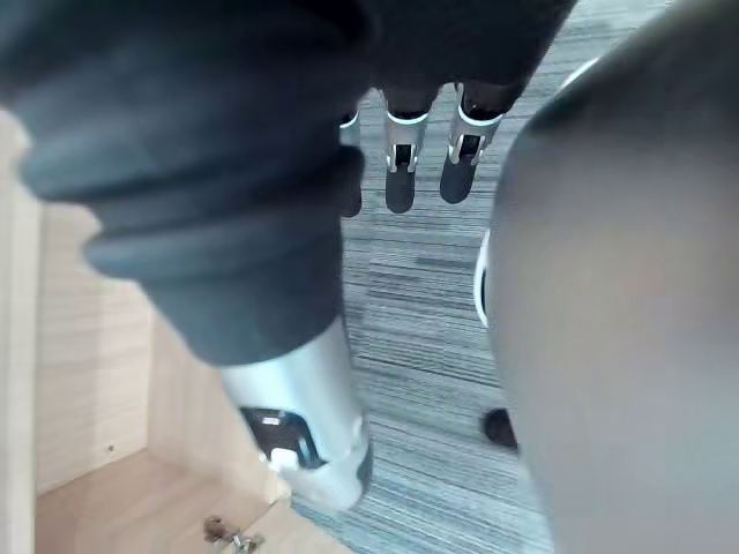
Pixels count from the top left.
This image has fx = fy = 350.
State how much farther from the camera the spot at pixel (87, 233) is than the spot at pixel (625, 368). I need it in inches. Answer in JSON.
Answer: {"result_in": 22.2}
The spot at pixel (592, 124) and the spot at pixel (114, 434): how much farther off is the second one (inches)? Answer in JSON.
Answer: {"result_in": 25.2}
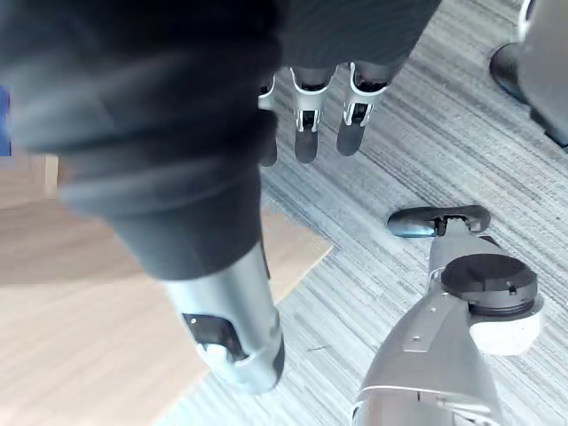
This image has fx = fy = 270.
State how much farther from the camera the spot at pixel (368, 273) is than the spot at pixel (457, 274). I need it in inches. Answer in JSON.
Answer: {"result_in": 16.0}
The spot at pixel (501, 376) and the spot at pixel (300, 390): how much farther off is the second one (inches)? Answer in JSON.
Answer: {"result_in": 14.7}
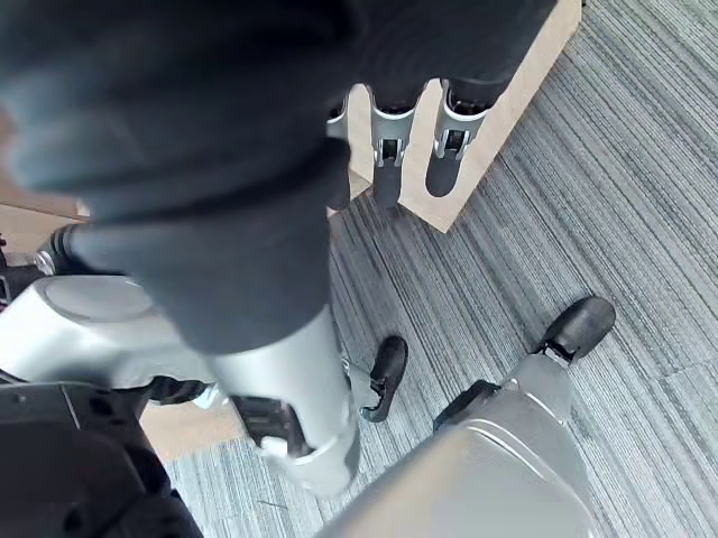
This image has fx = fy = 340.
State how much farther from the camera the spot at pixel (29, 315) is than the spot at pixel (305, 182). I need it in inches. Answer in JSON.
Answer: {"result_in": 4.9}
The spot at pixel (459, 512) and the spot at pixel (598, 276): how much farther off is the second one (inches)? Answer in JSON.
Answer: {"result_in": 15.3}
